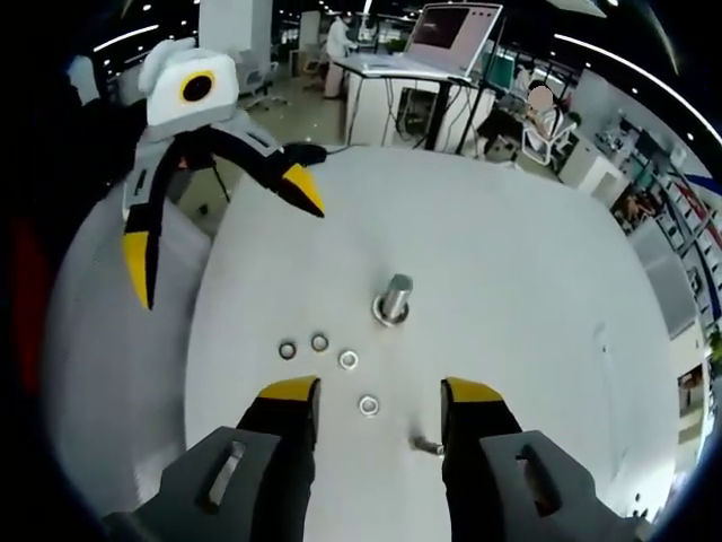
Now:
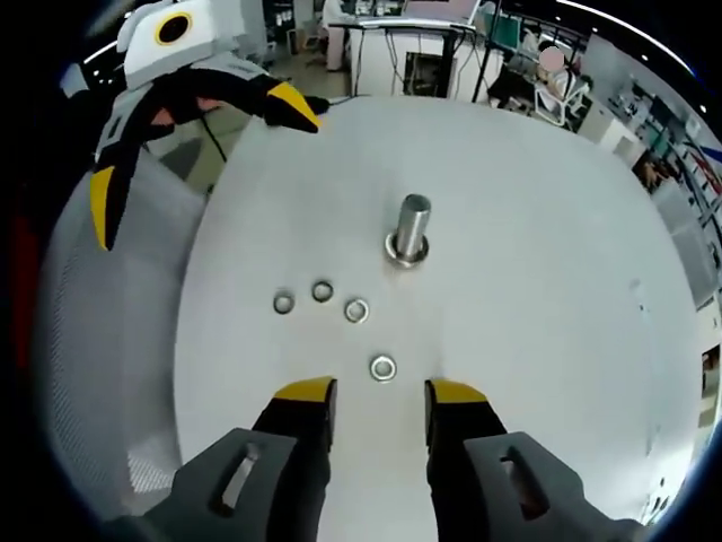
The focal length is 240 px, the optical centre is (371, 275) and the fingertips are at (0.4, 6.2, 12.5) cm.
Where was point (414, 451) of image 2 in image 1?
[397, 469]
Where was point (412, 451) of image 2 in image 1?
[395, 469]
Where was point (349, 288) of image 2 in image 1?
[342, 341]
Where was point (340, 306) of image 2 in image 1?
[334, 355]
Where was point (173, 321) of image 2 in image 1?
[182, 354]
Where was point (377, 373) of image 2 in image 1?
[363, 409]
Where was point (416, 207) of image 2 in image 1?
[401, 286]
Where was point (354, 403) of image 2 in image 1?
[344, 429]
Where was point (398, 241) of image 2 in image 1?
[384, 304]
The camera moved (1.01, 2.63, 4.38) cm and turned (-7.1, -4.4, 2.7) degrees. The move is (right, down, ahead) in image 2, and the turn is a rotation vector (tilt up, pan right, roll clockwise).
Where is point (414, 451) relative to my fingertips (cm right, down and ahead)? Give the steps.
In image 1: (397, 469)
Lens distortion: too large to triangulate
Depth: about 13.6 cm
Right of the camera: about 3.1 cm
Down from the camera: about 12.5 cm
From the fingertips = (right, down, depth) - fingertips = (3.1, 12.5, 13.6) - (0.4, 6.2, 12.5) = (2.7, 6.3, 1.1) cm
Between the fingers? no
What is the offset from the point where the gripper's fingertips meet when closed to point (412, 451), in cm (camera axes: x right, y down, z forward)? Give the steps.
In image 1: (395, 469)
Lens distortion: too large to triangulate
Depth: about 13.6 cm
Right of the camera: about 2.9 cm
Down from the camera: about 12.5 cm
From the fingertips = (right, down, depth) - fingertips = (2.9, 12.5, 13.6) - (0.4, 6.2, 12.5) = (2.5, 6.3, 1.1) cm
Between the fingers? no
